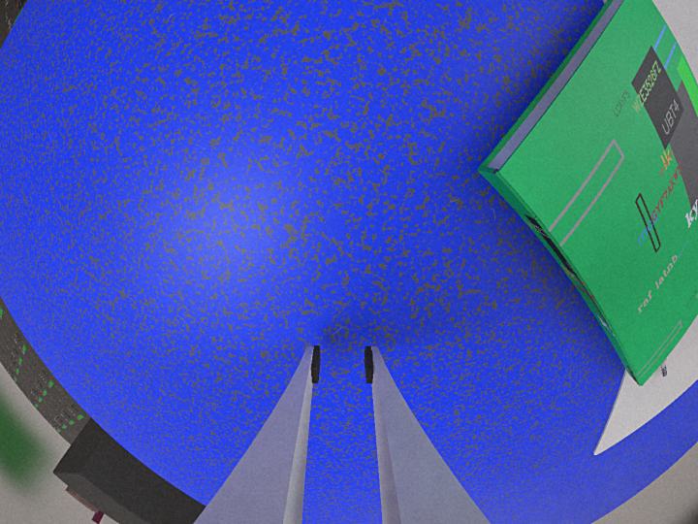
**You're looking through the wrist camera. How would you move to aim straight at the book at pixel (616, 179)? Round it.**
10cm to the right, 8cm up

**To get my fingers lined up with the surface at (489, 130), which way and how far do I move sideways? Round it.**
5cm to the right

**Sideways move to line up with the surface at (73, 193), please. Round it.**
13cm to the left

